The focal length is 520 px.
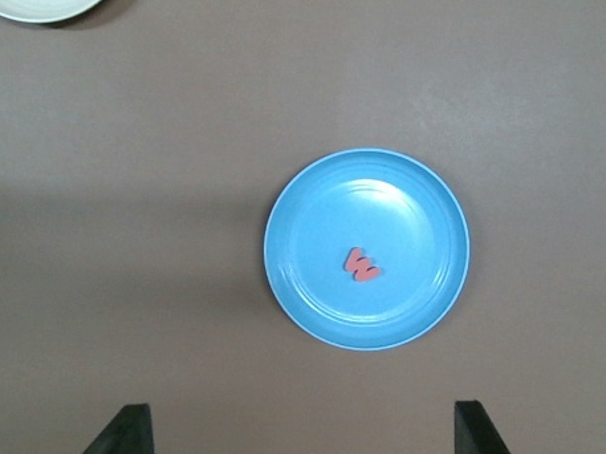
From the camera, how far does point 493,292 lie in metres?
0.51

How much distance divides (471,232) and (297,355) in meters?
0.22

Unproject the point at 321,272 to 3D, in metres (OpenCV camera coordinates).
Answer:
(0.019, 0.046, 0.514)

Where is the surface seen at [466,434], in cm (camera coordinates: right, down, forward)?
(4.3, 5.4, 13.2)

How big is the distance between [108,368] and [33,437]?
0.385ft

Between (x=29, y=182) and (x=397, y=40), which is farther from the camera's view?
(x=29, y=182)

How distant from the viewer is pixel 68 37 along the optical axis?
0.52 m

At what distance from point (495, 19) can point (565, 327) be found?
31.5 cm

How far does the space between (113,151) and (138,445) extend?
1.413 ft

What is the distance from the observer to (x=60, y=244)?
54.3 cm

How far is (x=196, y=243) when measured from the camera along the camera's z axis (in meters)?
0.53

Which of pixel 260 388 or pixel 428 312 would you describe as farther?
pixel 260 388

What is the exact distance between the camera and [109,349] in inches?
21.77

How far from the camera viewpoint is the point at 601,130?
48.0 cm

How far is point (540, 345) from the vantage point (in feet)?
1.68

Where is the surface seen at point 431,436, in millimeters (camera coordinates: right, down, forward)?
(136, 221, 534)

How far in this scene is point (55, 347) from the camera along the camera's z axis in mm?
558

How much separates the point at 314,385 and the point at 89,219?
0.29 meters

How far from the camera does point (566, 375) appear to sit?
1.682ft

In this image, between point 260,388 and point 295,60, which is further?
point 260,388

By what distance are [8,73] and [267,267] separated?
0.32 metres
